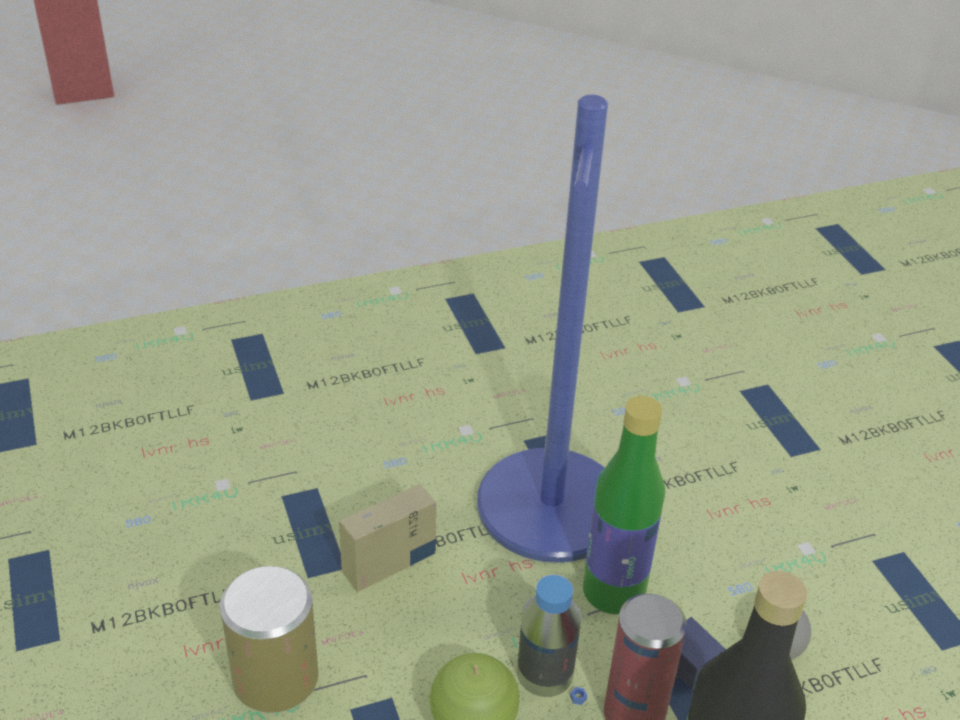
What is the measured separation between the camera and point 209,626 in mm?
1092

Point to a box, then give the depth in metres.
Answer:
(388,537), 1.106 metres

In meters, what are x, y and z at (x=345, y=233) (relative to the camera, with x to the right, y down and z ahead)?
(-0.360, -0.338, 3.236)

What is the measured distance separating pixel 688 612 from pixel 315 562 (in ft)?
1.16

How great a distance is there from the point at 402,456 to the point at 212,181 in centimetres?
232.8

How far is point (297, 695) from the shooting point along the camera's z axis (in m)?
1.02

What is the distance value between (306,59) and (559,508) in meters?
3.10

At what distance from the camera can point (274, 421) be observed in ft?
4.27

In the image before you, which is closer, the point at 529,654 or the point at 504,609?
the point at 529,654

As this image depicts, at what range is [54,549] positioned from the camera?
45.44 inches

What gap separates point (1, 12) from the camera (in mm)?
4201

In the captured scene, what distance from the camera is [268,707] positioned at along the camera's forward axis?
3.331 feet

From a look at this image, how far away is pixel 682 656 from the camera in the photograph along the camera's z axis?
104.8cm

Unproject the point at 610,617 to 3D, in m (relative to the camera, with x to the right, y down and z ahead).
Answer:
(0.120, 0.237, 1.114)

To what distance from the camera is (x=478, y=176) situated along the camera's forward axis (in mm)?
3480

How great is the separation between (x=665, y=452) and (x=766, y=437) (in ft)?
0.38

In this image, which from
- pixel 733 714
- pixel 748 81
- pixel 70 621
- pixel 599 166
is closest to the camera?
pixel 733 714
